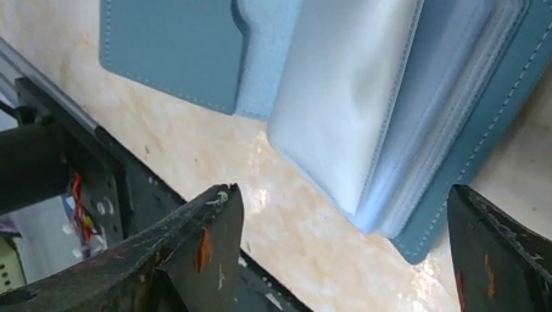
The extra depth of the point at (x=65, y=16) over the point at (x=513, y=222) is 28.3 centimeters.
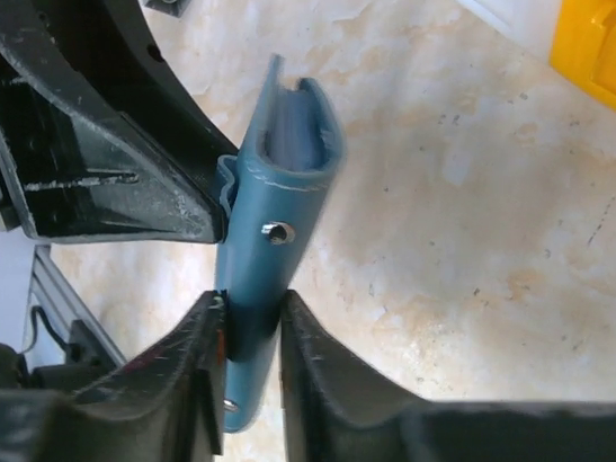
The extra depth of the point at (x=171, y=3) over the point at (x=273, y=441) is 8.9 centimeters.
